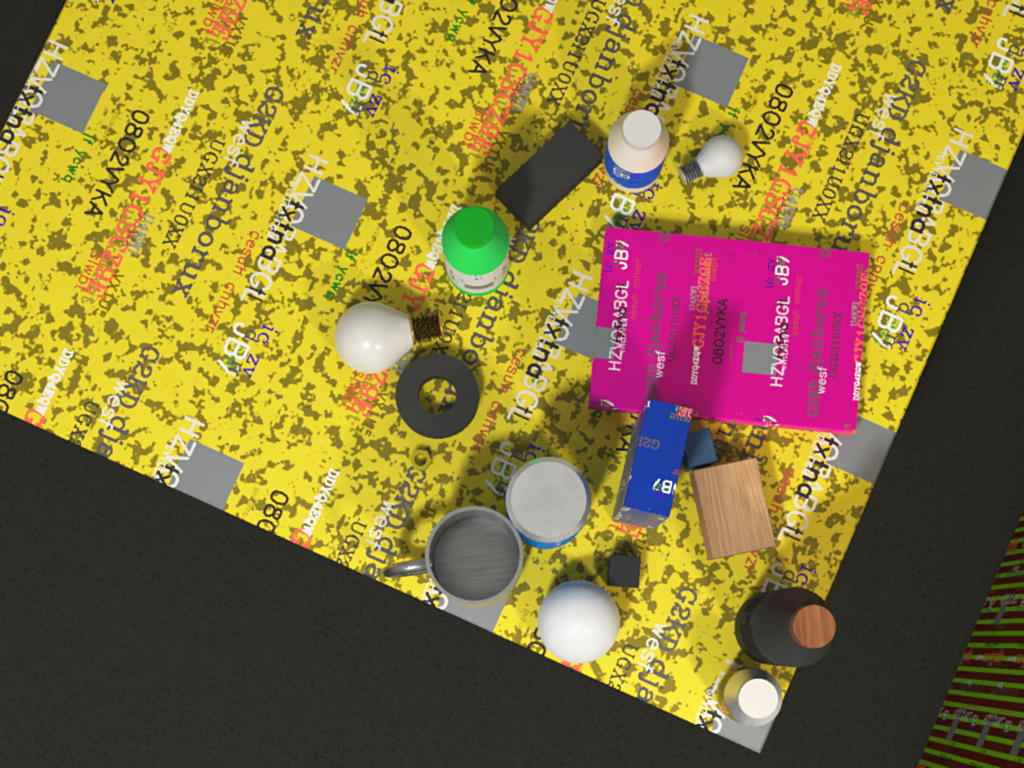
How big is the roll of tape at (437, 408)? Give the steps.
Real size ~ 7.0 cm
Endpoints: (437, 354), (437, 438)
Size in pixels = 438 - 354 = 84 px
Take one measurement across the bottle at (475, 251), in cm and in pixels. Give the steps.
Real size ~ 5.1 cm
Endpoints: (443, 251), (508, 251)
Size in pixels = 508 - 443 = 65 px
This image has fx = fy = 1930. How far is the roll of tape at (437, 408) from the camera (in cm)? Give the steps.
Depth = focal length * real size / size in pixels = 1930 * 7.0 / 84 = 160.8 cm
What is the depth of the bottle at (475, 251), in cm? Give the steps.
Depth = focal length * real size / size in pixels = 1930 * 5.1 / 65 = 151.4 cm
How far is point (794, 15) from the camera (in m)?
1.652
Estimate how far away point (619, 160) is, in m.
1.551
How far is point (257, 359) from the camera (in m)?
1.613
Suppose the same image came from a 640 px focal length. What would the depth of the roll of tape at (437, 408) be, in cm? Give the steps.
Depth = focal length * real size / size in pixels = 640 * 7.0 / 84 = 53.3 cm
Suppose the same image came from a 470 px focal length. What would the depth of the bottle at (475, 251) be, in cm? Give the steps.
Depth = focal length * real size / size in pixels = 470 * 5.1 / 65 = 36.9 cm
